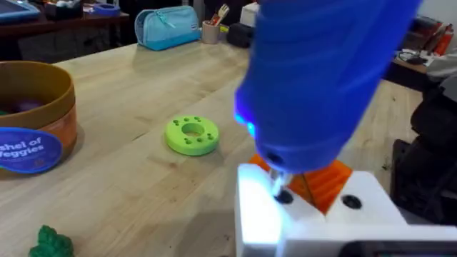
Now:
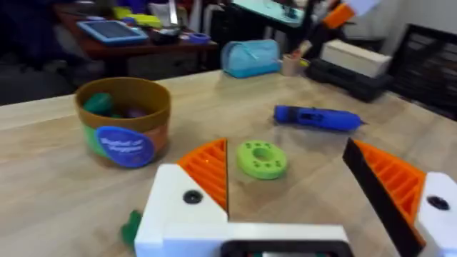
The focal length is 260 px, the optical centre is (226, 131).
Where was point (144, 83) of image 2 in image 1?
[34, 66]
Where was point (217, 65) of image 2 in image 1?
[134, 39]
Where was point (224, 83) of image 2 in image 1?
[141, 58]
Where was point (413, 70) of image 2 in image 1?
hidden
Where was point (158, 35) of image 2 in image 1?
[53, 9]
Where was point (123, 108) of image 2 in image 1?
[10, 103]
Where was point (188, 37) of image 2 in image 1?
[92, 9]
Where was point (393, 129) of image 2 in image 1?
hidden
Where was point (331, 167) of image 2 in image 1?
hidden
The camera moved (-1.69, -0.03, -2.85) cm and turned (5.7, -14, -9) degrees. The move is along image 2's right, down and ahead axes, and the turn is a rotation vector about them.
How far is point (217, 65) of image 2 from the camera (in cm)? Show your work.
Same point in image 1: (134, 39)
Lens distortion: small
With the camera's turn undone = (134, 39) rotated by (-5.7, 14, 9) degrees = (215, 63)
Shift in x = 215 - 217 = -2 px, too small to triangulate
Depth ~ 202.5 cm
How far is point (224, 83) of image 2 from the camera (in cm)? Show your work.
Same point in image 1: (141, 58)
Lens distortion: small
With the camera's turn undone = (141, 58) rotated by (-5.7, 14, 9) degrees = (218, 81)
Shift in x = 218 - 224 = -6 px, too small to triangulate
Depth ~ 74.0 cm
